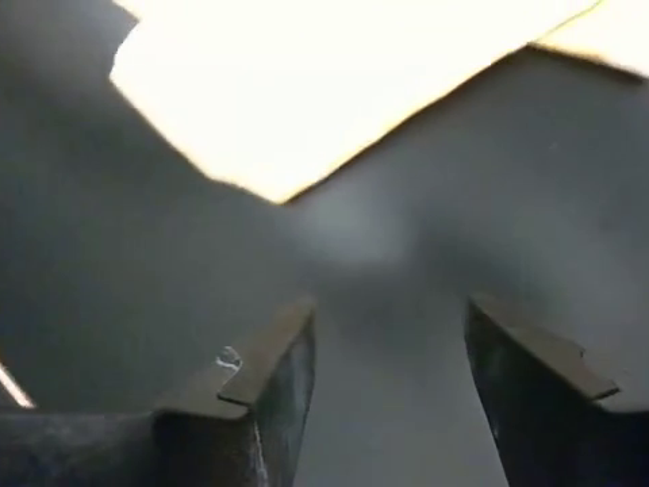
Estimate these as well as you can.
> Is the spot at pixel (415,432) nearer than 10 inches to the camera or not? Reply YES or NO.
YES.
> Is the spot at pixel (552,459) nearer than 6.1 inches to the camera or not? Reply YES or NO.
YES.
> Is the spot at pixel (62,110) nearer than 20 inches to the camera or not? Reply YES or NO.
YES.
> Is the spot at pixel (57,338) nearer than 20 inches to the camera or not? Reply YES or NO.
YES.
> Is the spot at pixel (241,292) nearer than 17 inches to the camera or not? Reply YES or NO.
YES.
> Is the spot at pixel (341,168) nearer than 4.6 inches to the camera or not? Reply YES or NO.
NO.
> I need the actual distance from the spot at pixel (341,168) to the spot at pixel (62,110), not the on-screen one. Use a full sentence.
The distance from the spot at pixel (341,168) to the spot at pixel (62,110) is 5.9 inches.
